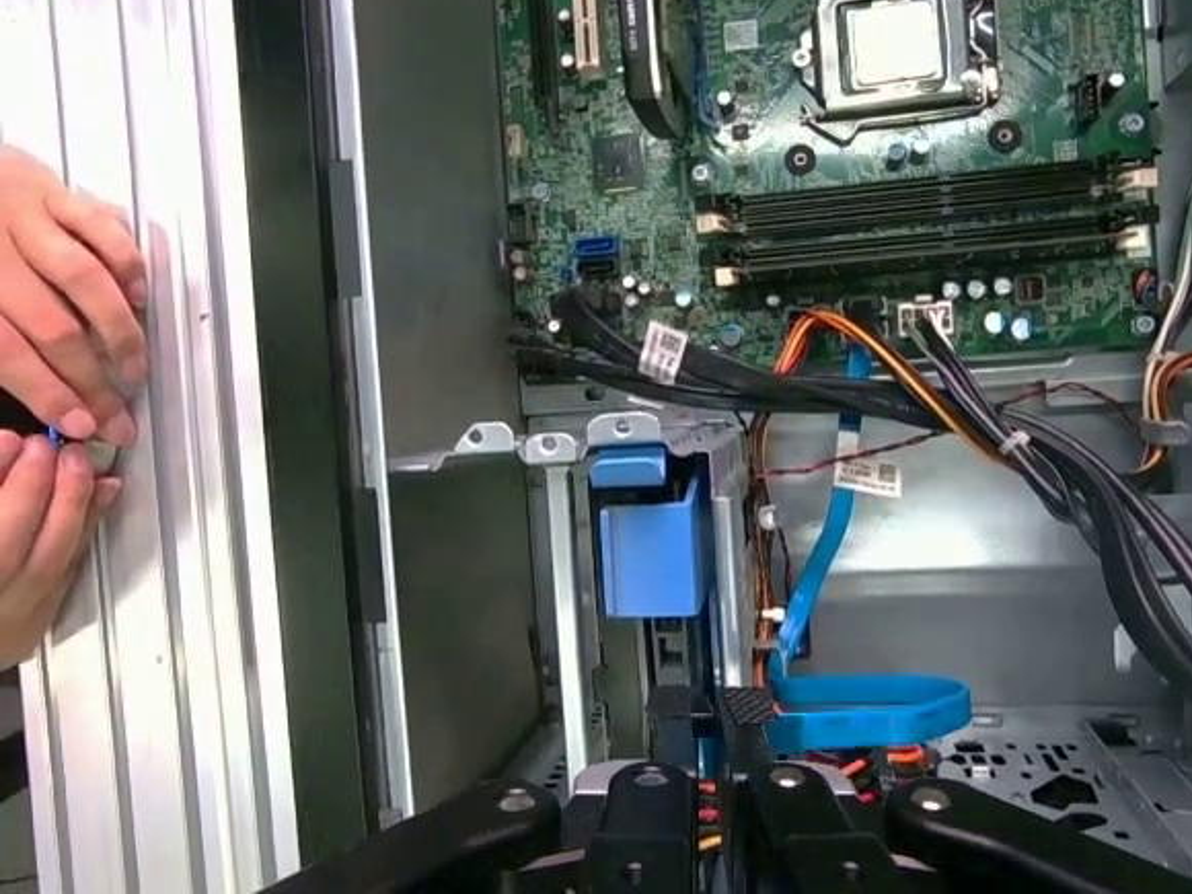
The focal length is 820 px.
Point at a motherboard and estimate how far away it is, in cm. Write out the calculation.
Position in the image: (878, 114)
Endpoints: (506, 135), (1153, 135)
Apparent span = 1153 - 506 = 647 px
Actual span ~ 24.6 cm
Depth = focal length * actual span / apparent span = 820 * 24.6 / 647 = 31.2 cm
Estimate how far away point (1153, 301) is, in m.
0.29
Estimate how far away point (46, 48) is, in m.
0.41
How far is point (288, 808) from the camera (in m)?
0.39
